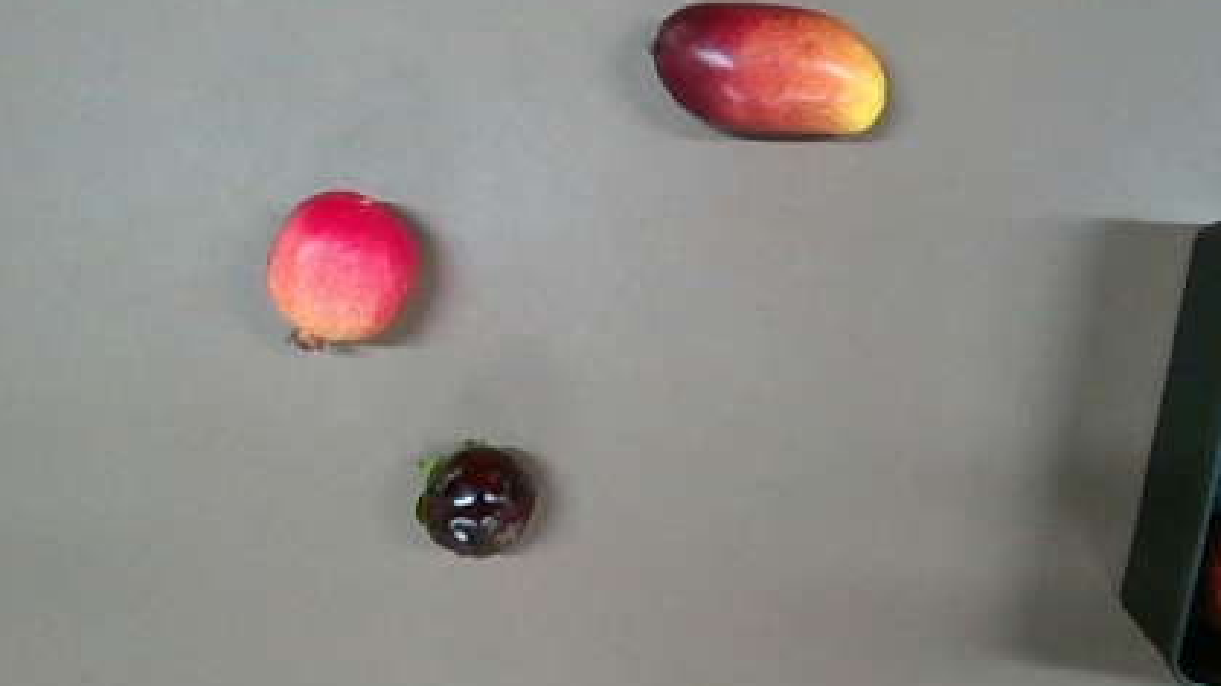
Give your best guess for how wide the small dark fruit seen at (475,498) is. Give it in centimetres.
About 6.1 cm.
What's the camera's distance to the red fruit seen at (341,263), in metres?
About 0.566 m.
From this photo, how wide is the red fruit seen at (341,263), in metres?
About 0.075 m.
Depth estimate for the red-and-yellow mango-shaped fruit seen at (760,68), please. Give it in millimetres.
About 563 mm.
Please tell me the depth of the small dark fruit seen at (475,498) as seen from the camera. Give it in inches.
About 23.4 in.
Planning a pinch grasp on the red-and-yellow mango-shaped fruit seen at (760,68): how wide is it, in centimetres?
About 6.4 cm.
